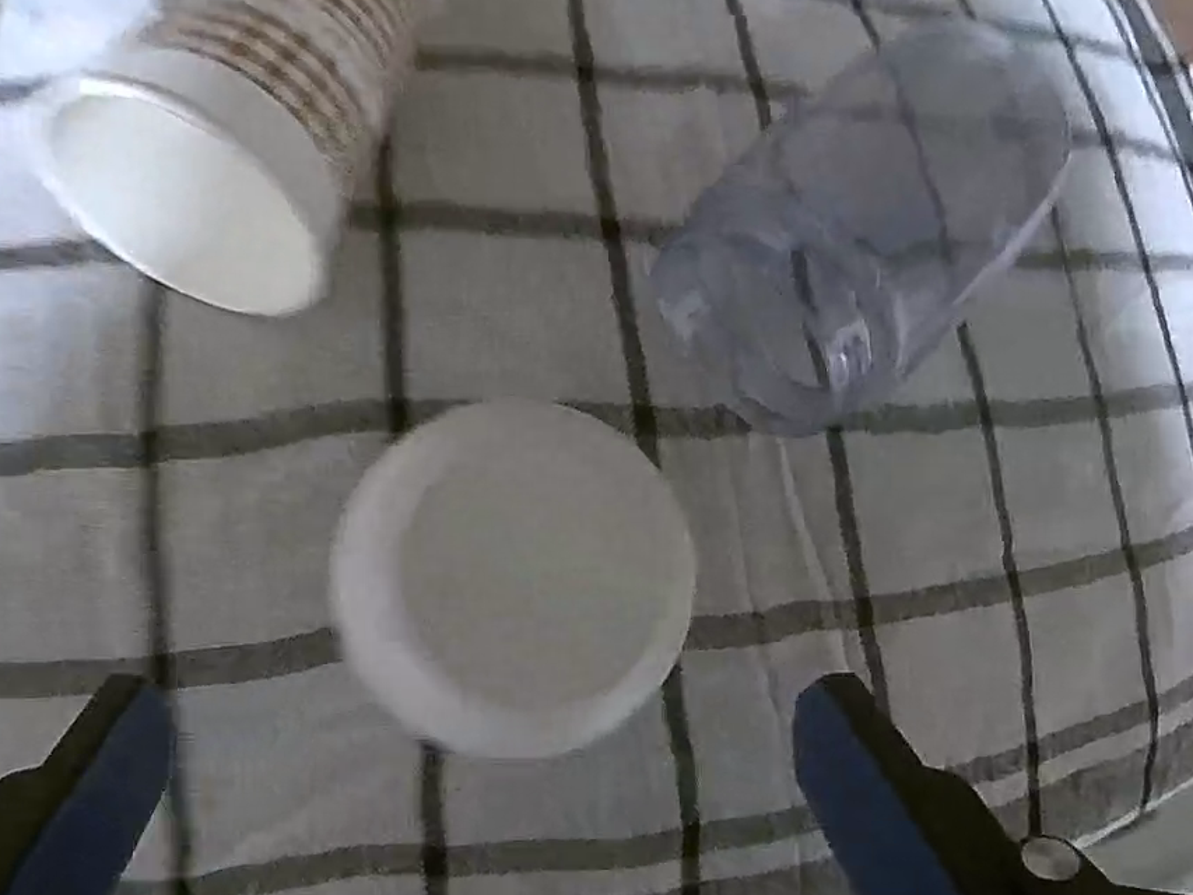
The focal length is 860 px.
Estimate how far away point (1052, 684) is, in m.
0.217
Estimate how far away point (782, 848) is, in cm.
19.6
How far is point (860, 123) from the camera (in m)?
0.176
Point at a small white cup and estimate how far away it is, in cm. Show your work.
Position in the image: (509, 571)
Endpoints: (512, 402), (512, 757)
Size in the image = 757 - 402 = 355 px
True size ≈ 6.0 cm
Depth = focal length × true size / size in the image = 860 × 6.0 / 355 = 14.5 cm
